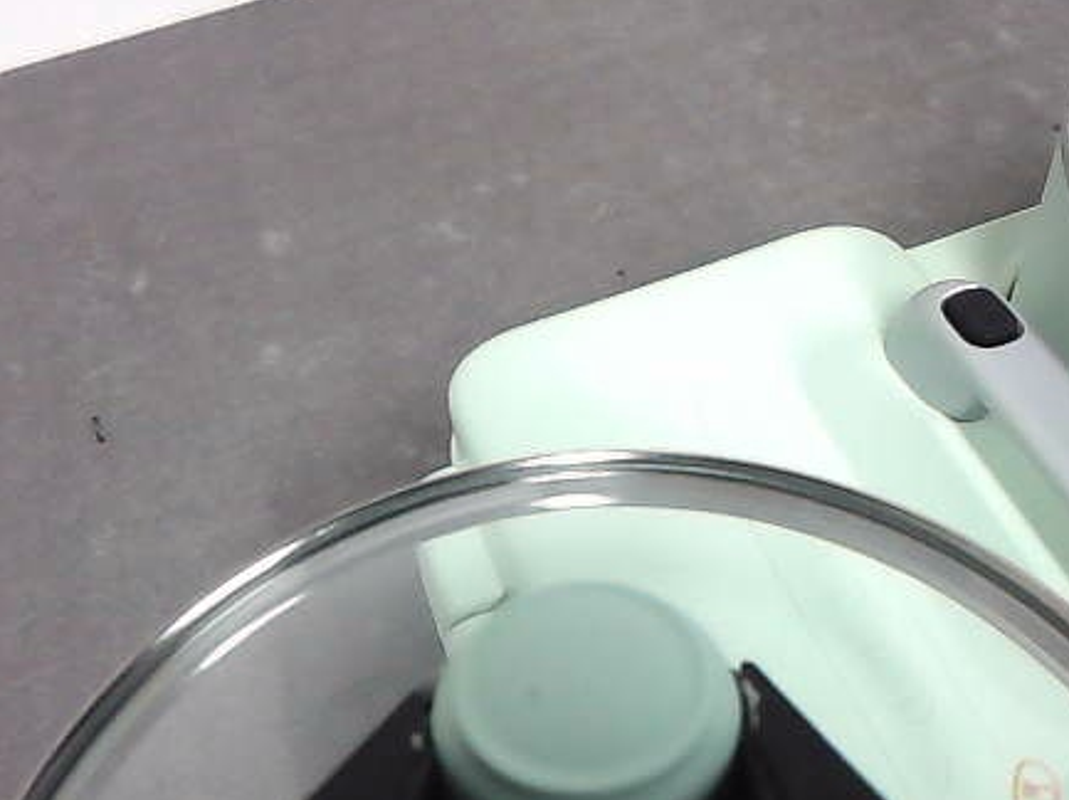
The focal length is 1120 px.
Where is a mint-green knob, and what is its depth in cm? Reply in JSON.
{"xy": [588, 704], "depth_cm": 10.5}
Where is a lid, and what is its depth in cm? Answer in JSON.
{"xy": [1010, 734], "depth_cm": 15.3}
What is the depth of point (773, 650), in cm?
16.8
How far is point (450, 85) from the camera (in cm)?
59.0
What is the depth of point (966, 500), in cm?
31.7
